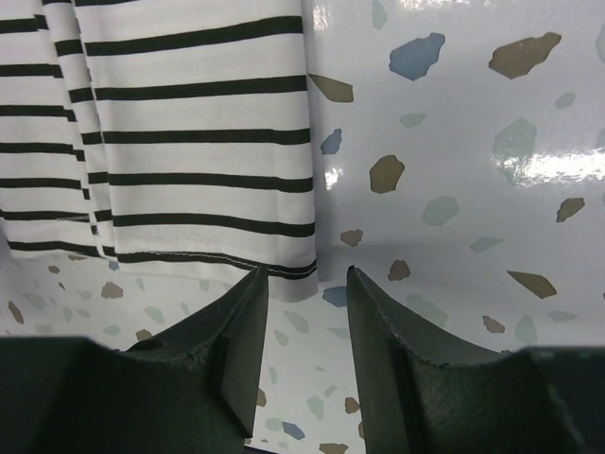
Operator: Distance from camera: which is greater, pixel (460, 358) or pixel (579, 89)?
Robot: pixel (579, 89)
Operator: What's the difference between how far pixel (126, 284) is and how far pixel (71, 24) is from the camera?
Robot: 2.7 inches
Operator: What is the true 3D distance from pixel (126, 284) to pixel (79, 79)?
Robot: 4.6 inches
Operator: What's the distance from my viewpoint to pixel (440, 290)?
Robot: 6.1 inches
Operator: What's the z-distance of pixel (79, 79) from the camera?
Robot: 6.3 inches
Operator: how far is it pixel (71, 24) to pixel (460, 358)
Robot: 7.5 inches
